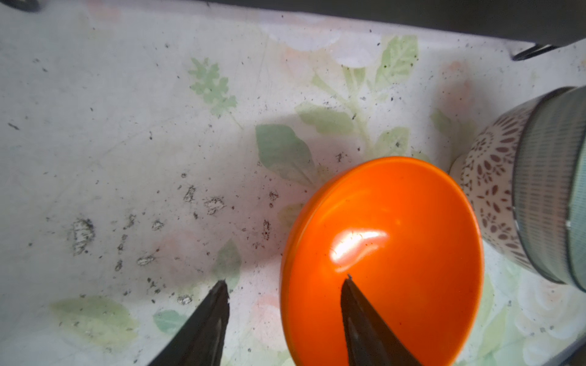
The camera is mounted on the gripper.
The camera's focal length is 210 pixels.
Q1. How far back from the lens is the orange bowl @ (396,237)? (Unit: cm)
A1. 13.1 cm

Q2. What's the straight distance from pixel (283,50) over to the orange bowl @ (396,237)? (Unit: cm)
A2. 13.7 cm

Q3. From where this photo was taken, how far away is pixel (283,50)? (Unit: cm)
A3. 13.9 cm

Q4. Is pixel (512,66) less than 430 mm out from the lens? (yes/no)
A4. Yes

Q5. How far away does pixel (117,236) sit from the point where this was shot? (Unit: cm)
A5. 11.6 cm

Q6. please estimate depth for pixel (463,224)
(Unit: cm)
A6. 11.1 cm

